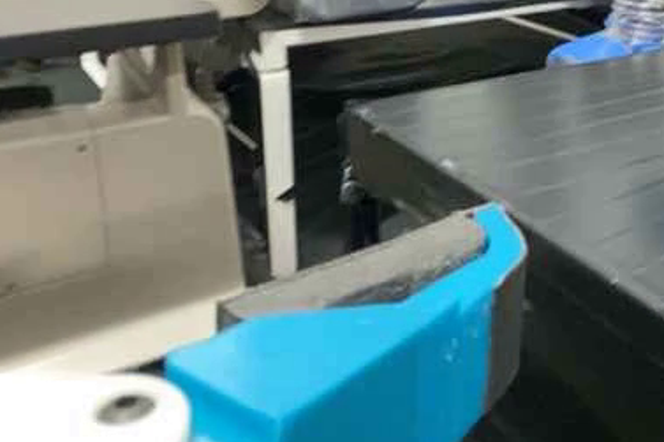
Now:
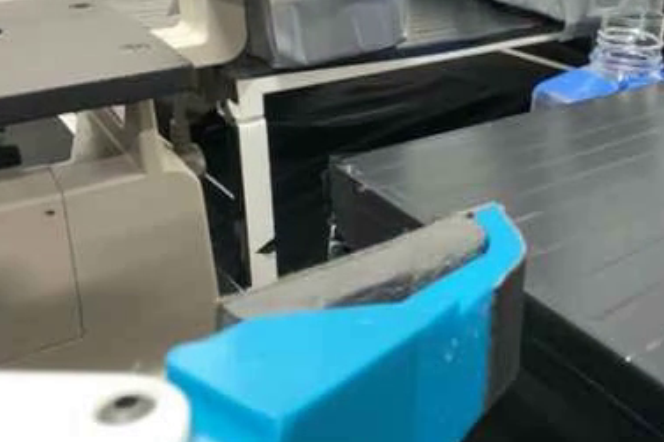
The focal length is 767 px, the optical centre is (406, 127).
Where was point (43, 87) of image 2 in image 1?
[72, 25]
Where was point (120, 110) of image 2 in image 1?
[149, 56]
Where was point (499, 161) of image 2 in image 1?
[512, 110]
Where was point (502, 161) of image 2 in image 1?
[516, 110]
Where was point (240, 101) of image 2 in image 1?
[263, 52]
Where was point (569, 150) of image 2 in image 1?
[582, 103]
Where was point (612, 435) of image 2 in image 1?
[597, 354]
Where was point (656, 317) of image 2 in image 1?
[644, 248]
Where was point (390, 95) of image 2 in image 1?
[410, 63]
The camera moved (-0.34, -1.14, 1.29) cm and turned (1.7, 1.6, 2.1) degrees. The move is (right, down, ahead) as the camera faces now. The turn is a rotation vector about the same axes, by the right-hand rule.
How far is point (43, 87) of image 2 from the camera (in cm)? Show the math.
Same point in image 1: (72, 25)
Lens distortion: small
With the camera's turn undone = (72, 25) rotated by (-1.7, -1.6, -2.1) degrees = (44, 60)
Disparity in y = 60 - 87 = -27 px
Pixels from centre = 60 - 127 = -67 px
Depth = (focal length × move down - pixels from centre × move ahead) / disparity = (767 × (-1.14) - (-67) × 1.29) / (-27) = (-874.38 - (-86.43)) / (-27) = -787.95 / (-27) = 29.2 cm
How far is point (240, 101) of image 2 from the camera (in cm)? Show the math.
Same point in image 1: (263, 52)
Lens distortion: small
With the camera's turn undone = (263, 52) rotated by (-1.7, -1.6, -2.1) degrees = (239, 80)
Disparity in y = 80 - 101 = -21 px
Pixels from centre = 80 - 127 = -47 px
Depth = (focal length × move down - pixels from centre × move ahead) / disparity = (767 × (-1.14) - (-47) × 1.29) / (-21) = (-874.38 - (-60.63)) / (-21) = -813.75 / (-21) = 38.8 cm
